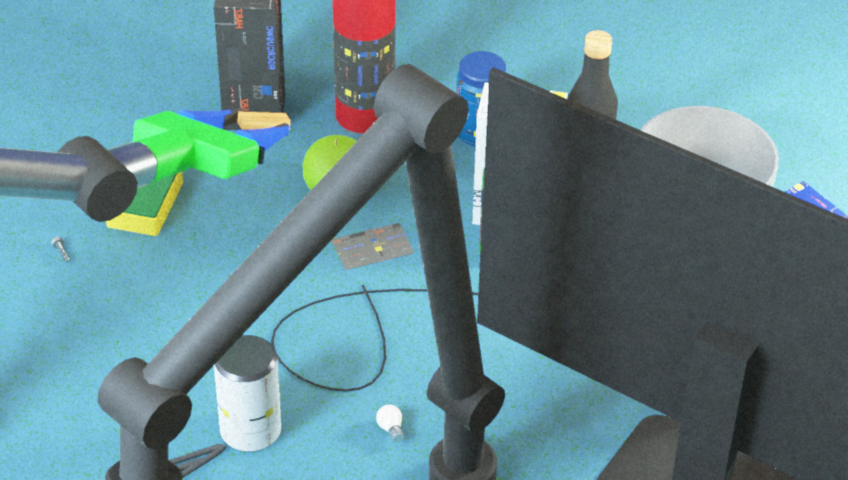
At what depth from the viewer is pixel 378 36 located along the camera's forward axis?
2405 mm

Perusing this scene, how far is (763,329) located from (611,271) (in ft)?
0.536

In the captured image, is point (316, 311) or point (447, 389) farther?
point (316, 311)

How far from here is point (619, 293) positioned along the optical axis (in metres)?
1.962

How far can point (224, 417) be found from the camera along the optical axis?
2.119 m

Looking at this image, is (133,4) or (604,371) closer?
(604,371)

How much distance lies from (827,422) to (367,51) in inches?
31.27

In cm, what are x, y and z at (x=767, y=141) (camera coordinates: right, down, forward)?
(40.9, -11.7, 237.6)

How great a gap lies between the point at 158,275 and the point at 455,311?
566 millimetres

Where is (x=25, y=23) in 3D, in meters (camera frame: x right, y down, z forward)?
(-0.531, -0.288, 2.656)

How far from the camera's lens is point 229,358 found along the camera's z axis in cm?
207.9

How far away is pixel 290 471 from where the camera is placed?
212.9cm

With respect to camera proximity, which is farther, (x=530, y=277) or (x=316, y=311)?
(x=316, y=311)

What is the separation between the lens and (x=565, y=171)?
1899 millimetres

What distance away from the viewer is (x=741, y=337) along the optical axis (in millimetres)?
1896

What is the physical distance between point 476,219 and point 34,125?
57.9 centimetres

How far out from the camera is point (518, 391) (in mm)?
2213
